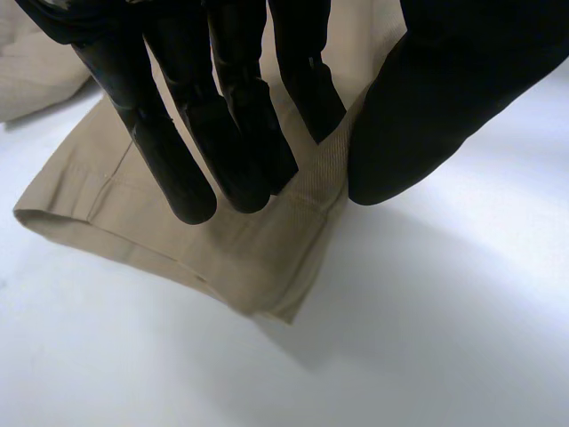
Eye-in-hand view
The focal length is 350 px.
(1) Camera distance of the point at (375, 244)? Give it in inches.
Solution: Looks like 7.7 in.
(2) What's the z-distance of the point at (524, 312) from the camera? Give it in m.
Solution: It's 0.166 m away.
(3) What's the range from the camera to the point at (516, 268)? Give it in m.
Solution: It's about 0.173 m away.
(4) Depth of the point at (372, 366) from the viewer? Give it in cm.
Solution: 17.2 cm.
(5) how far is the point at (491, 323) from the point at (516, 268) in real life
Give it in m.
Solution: About 0.031 m.
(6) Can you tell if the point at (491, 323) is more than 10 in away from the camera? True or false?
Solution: False
